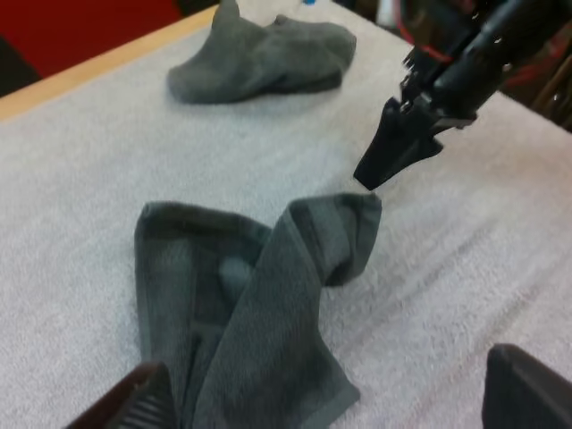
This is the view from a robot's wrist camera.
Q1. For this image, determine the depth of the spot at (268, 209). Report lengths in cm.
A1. Roughly 55.6 cm.

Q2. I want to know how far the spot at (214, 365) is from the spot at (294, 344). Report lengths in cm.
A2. Roughly 6.4 cm.

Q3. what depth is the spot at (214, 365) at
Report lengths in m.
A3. Roughly 0.414 m.

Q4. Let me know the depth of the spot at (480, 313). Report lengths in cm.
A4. Roughly 50.9 cm.

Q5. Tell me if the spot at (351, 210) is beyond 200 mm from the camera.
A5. Yes.

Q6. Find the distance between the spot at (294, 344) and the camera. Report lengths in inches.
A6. Roughly 17.0 in.

